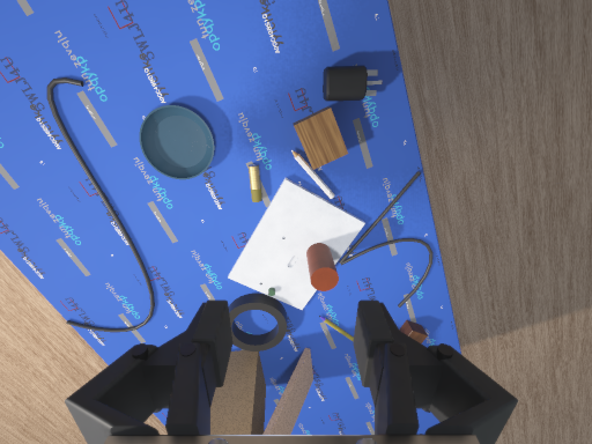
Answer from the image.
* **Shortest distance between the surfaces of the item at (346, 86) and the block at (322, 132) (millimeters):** 7
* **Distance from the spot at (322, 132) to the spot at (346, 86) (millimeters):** 57
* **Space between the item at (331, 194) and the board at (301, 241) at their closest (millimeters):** 6
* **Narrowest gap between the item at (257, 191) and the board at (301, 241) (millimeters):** 13
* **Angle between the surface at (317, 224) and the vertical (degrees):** 90
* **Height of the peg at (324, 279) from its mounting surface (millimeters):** 67
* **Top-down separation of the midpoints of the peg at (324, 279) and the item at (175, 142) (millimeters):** 246
